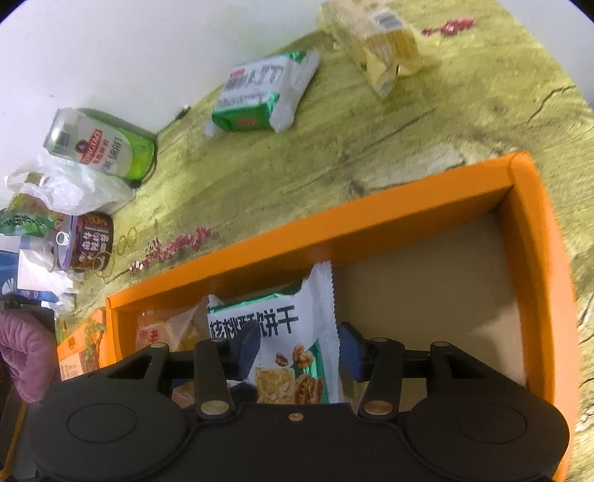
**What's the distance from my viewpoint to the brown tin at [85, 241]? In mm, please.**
333

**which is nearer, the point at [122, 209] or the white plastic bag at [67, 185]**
white plastic bag at [67, 185]

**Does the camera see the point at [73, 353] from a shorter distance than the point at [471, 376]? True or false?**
false

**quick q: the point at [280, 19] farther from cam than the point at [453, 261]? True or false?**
true

